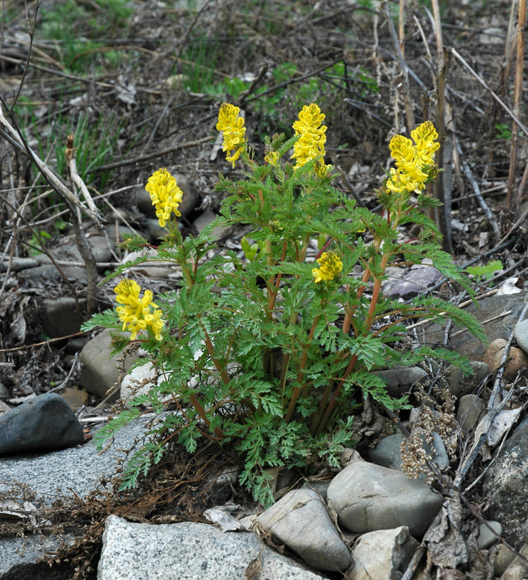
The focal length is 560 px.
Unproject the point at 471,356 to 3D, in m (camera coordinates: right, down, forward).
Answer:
(1.06, 0.34, 2.86)

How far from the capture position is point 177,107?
5562 millimetres

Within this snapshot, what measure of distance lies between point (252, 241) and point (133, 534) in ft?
9.18

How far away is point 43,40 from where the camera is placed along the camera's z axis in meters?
7.33

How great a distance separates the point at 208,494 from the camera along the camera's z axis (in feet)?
7.67

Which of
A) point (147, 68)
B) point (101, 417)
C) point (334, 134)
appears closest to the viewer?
point (101, 417)

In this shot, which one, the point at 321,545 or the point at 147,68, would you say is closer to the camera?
the point at 321,545

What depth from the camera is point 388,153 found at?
4996mm

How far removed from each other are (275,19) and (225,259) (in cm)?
554

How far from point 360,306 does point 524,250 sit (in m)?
1.97

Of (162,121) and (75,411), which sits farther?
(162,121)

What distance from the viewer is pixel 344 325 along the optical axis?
2.34 meters

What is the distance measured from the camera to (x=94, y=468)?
100 inches

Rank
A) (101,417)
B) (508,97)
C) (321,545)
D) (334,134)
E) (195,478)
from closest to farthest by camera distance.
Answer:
(321,545) < (195,478) < (101,417) < (508,97) < (334,134)

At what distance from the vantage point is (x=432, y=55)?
5.73 m

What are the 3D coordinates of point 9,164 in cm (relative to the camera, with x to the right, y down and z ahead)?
(-223, -110, 493)

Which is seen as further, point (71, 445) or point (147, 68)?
point (147, 68)

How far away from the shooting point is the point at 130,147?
5.43m

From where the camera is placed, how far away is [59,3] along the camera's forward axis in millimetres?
8414

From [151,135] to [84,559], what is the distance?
4130mm

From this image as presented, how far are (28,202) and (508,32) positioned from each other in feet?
12.2

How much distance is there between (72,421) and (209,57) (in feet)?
16.5

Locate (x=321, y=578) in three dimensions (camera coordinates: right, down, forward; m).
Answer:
(0.20, 1.01, 1.96)
